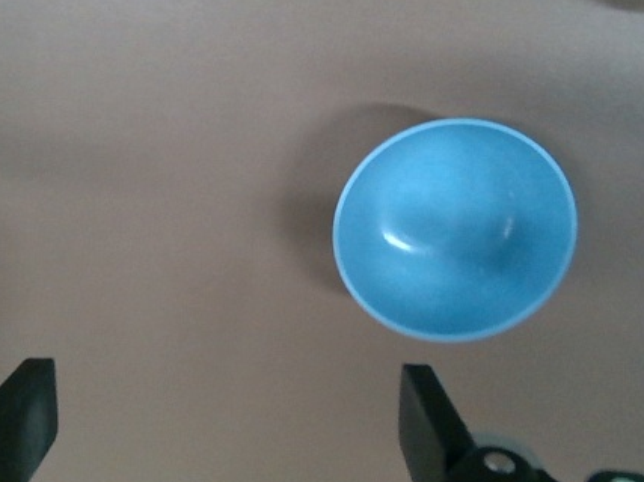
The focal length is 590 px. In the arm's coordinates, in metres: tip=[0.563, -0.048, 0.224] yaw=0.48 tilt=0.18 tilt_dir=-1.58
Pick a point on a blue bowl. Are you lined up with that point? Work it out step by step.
Blue bowl: pixel (457, 231)
Spot straight below the gripper: (278, 184)
Error right in the picture ≈ 0.115 m
Error up in the picture ≈ -0.027 m
Picture right, in the arm's axes = (cos(yaw), sin(yaw)) = (cos(0.48), sin(0.48)) = (0.887, 0.462)
Picture up, in the arm's axes = (-sin(yaw), cos(yaw)) = (-0.462, 0.887)
Move = error right * picture right + error up * picture up = 0.115 * (0.887, 0.462) + (-0.027) * (-0.462, 0.887) = (0.114, 0.029) m
Target = tip + move = (0.563, -0.048) + (0.114, 0.029) = (0.677, -0.019) m
Length of the move = sqrt(0.114^2 + 0.029^2) = 0.118 m
Lined up (within 0.02 m)? 0.118 >= 0.02, so no
